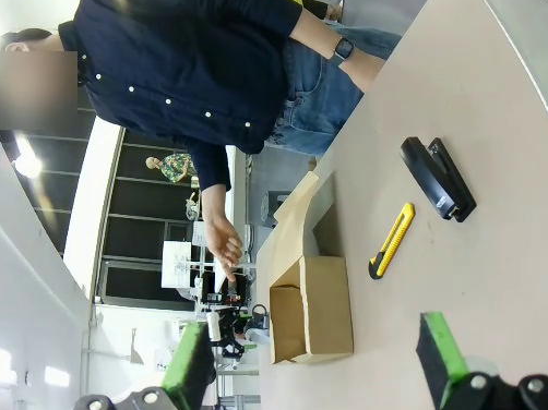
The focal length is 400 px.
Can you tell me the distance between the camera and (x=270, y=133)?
3.096 ft

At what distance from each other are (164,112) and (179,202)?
6.395m

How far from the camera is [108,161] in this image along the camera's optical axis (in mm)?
6849

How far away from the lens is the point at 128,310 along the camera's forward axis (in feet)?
19.550

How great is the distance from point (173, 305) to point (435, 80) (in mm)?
6252

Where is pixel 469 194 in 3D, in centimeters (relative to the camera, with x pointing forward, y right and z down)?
(41.4, 22.5, -1.3)

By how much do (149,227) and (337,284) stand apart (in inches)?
255.51

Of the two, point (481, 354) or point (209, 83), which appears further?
point (209, 83)

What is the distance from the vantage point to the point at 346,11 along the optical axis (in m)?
2.961

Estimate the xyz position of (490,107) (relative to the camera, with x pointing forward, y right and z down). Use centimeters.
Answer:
(39.0, 24.5, -11.3)

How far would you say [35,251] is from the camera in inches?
134.08

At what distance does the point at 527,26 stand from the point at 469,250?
133.1 cm

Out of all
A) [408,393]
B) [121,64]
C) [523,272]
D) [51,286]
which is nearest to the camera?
[523,272]

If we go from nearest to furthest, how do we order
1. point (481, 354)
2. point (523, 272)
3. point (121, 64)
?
1. point (523, 272)
2. point (481, 354)
3. point (121, 64)

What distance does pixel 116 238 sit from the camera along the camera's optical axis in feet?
21.361

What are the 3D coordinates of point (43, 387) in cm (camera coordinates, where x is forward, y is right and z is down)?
(334.3, -247.9, 190.9)

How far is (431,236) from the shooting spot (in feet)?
1.580

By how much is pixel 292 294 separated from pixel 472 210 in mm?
574

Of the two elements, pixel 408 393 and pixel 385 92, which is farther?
pixel 385 92

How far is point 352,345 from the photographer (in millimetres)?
657

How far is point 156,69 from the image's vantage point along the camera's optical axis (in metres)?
0.769

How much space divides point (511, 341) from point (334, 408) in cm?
46.9

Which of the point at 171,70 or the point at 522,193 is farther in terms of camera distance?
the point at 171,70
